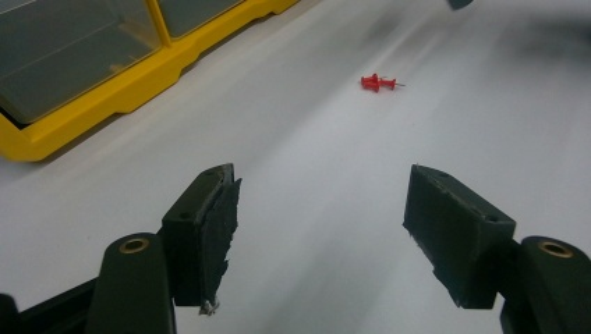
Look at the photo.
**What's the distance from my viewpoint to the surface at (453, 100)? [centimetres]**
The depth of the surface at (453, 100) is 25.5 centimetres.

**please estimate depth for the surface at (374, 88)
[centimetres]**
Relative to the camera, the surface at (374, 88) sits at a depth of 26.2 centimetres.

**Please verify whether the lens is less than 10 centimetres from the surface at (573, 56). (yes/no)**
no

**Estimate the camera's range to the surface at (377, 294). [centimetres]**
Looking through the camera, the surface at (377, 294) is about 16.8 centimetres away.

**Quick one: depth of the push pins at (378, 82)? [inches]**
The push pins at (378, 82) has a depth from the camera of 10.3 inches.

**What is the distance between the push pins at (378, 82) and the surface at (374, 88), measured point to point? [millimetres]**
In the real scene, the push pins at (378, 82) and the surface at (374, 88) are separated by 6 millimetres, point to point.

